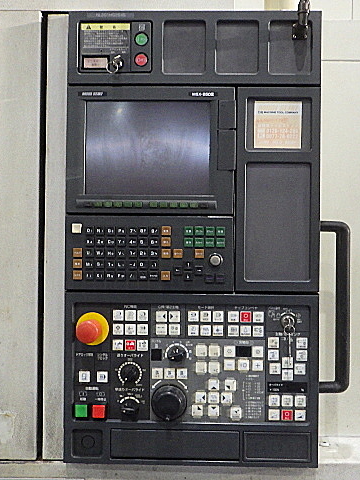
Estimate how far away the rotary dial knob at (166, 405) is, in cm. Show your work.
Edge pixels: (168, 384), (168, 421)
Real size ≈ 6.4 cm
Apparent size = 421 − 384 = 37 px
Focal length ≈ 520 px
Distance from the camera = focal length × real size / apparent size = 520 × 6.4 / 37 = 89.9 cm
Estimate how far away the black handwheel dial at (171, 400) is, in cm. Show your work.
Edge pixels: (168, 384), (168, 421)
Real size ≈ 6.4 cm
Apparent size = 421 − 384 = 37 px
Distance from the camera = focal length × real size / apparent size = 520 × 6.4 / 37 = 89.9 cm
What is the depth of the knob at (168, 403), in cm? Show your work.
Edge pixels: (168, 384), (168, 421)
Real size ≈ 6.4 cm
Apparent size = 421 − 384 = 37 px
Distance from the camera = focal length × real size / apparent size = 520 × 6.4 / 37 = 89.9 cm
